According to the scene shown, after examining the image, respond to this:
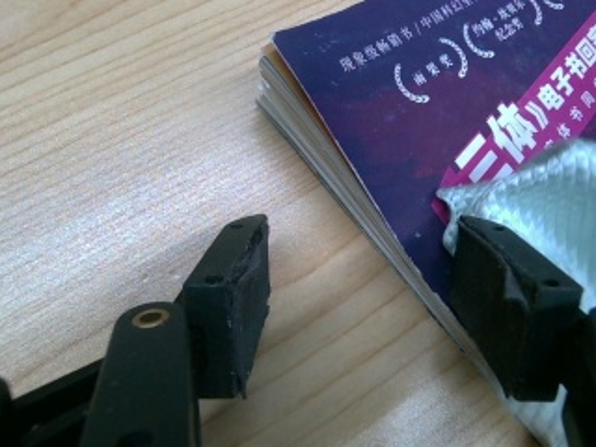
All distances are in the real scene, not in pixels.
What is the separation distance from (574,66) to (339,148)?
9.6 cm

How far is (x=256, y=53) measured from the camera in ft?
0.421

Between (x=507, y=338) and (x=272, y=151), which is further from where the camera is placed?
(x=272, y=151)

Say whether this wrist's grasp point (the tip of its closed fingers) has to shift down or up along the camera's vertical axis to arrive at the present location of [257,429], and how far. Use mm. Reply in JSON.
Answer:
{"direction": "down", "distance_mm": 44}

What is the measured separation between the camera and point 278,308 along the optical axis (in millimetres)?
108

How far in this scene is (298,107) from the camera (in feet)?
0.360

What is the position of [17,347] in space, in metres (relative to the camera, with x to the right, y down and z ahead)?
(-0.065, 0.029, 0.097)

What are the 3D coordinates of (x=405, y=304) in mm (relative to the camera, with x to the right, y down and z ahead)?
(30, 23, 112)

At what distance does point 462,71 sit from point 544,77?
32 millimetres

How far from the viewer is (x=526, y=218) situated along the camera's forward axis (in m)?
0.086

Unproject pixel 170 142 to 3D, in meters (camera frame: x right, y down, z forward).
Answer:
(-0.036, -0.023, 0.116)

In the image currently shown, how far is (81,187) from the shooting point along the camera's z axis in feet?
0.358

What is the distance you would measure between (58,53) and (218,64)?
4.5 centimetres

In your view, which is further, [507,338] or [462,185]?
[462,185]

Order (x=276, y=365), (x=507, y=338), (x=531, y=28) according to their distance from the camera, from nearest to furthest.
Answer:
(x=507, y=338), (x=276, y=365), (x=531, y=28)

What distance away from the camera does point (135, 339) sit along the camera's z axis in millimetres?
62

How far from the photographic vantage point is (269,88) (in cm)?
11.6

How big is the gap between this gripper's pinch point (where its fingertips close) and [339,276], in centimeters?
1.0

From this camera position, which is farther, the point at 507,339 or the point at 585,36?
the point at 585,36

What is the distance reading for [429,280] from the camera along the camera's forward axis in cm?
9.6

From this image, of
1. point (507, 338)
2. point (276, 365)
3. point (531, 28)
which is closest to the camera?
point (507, 338)

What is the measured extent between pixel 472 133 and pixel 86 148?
10.9 centimetres

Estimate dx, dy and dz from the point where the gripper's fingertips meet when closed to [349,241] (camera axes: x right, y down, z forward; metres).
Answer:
(-0.002, -0.001, 0.004)

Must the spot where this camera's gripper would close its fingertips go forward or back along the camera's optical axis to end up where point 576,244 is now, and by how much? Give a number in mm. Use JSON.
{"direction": "back", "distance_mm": 26}

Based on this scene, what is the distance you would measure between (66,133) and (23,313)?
4.8 cm

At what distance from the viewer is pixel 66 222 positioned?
0.348ft

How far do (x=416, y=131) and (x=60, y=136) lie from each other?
9.7 cm
